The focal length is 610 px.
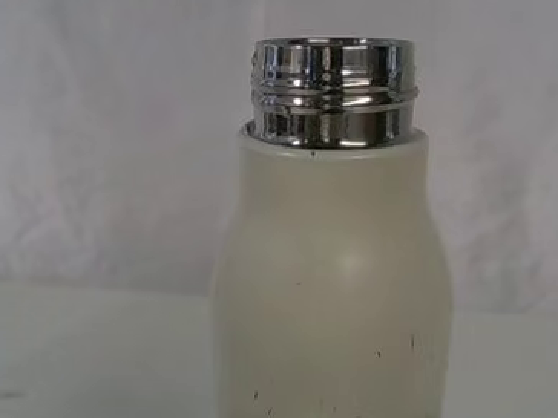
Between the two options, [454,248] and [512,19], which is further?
[454,248]

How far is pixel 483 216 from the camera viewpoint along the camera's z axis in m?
0.524

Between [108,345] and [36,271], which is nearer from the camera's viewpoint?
[108,345]

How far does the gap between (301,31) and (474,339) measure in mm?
288

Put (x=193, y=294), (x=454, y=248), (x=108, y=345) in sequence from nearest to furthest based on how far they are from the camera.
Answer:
(x=108, y=345) < (x=454, y=248) < (x=193, y=294)

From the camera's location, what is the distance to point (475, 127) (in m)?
0.504

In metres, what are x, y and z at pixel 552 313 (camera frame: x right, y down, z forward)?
(0.252, 0.096, 0.537)

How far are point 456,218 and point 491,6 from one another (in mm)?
175

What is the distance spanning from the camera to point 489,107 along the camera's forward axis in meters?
0.496

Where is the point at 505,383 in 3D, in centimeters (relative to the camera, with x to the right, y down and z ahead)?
(15.8, 12.2, 40.5)

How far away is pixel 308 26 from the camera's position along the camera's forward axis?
1.663 feet

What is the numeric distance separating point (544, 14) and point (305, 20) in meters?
0.187

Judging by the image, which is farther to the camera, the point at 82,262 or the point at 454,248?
the point at 82,262

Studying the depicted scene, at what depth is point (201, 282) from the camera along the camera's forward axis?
23.64 inches

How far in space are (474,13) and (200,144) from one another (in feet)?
0.842

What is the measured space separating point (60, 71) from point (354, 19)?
0.269 m

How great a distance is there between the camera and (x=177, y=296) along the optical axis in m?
0.559

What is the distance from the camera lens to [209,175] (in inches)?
22.25

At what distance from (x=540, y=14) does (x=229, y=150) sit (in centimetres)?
27.9

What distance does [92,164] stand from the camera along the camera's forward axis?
58.8cm

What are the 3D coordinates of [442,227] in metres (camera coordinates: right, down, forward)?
(0.147, 0.017, 0.537)

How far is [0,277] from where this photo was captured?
653 mm

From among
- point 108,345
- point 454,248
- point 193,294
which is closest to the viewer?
point 108,345
